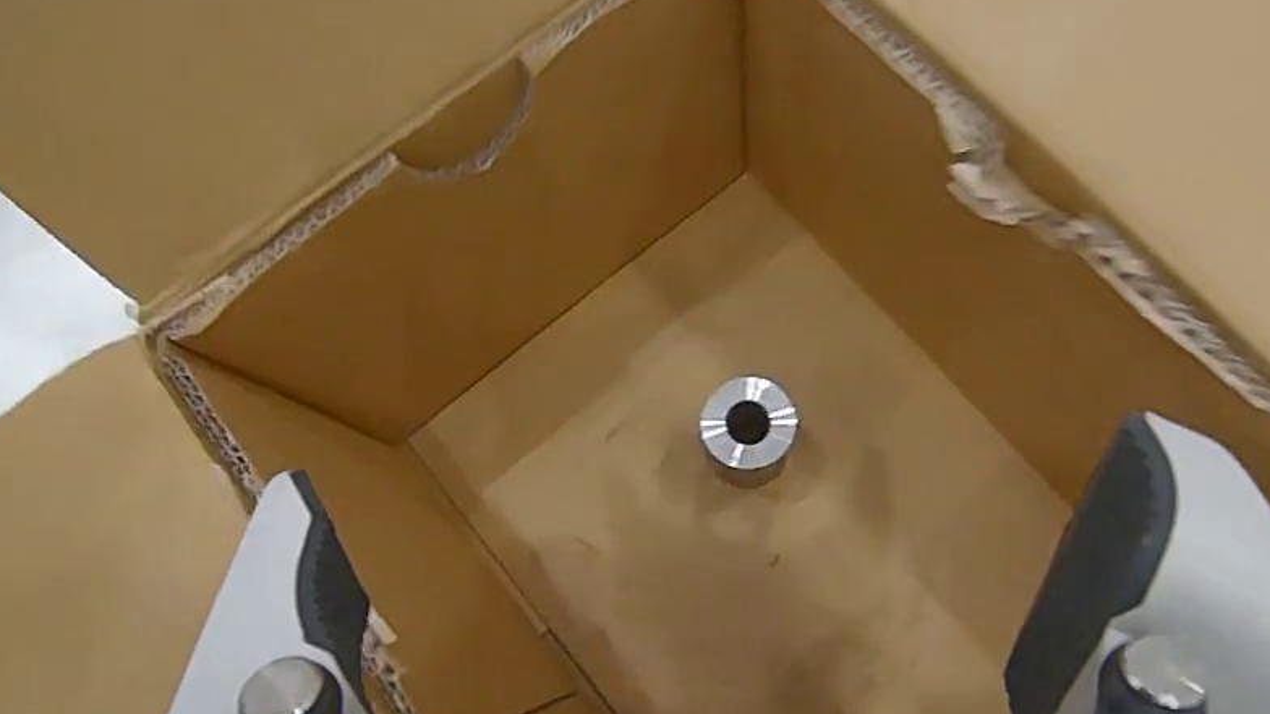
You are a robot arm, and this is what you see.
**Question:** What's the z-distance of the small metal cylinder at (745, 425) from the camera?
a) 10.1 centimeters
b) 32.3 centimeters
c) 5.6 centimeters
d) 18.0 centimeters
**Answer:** b)

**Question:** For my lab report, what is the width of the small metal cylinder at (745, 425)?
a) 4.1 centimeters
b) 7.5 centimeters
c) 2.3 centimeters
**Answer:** a)

